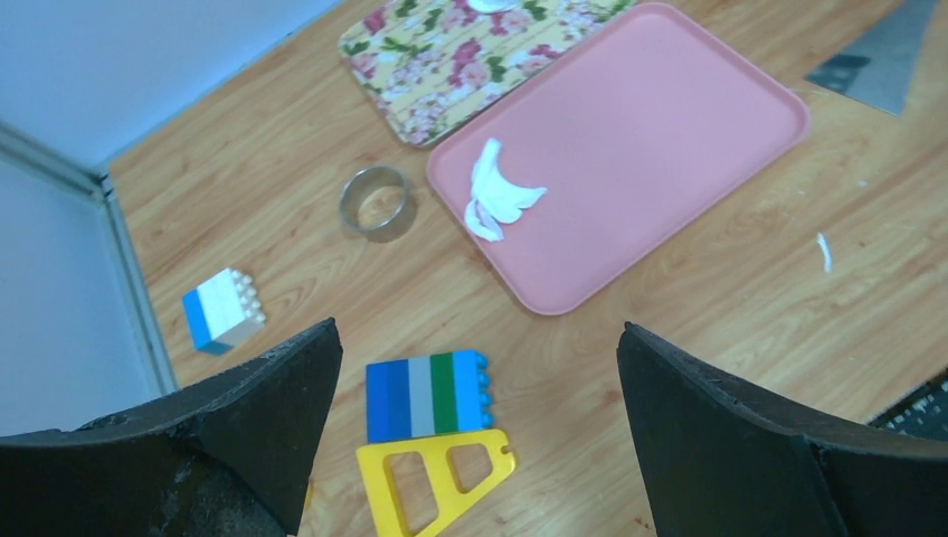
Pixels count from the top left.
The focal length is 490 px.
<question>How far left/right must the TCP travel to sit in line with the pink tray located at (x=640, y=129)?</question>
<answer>About 15.1 cm to the right, I think.</answer>
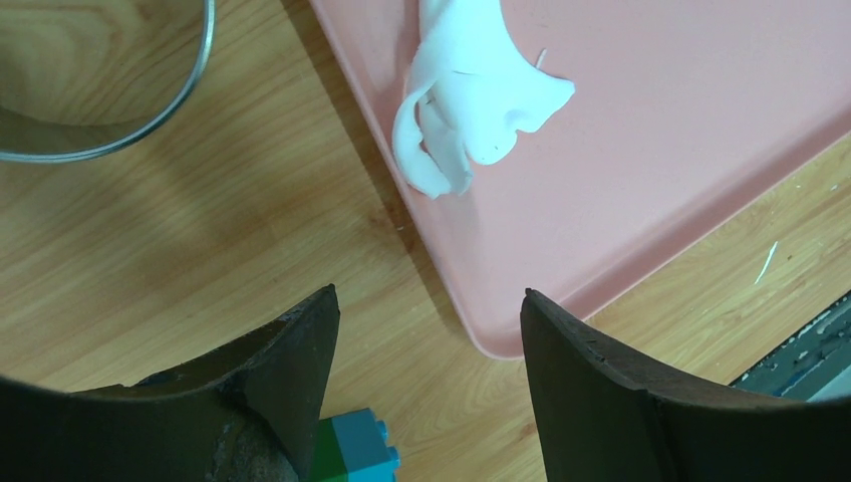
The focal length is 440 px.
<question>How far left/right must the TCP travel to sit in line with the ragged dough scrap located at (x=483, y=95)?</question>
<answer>About 1.9 cm to the right, I think.</answer>
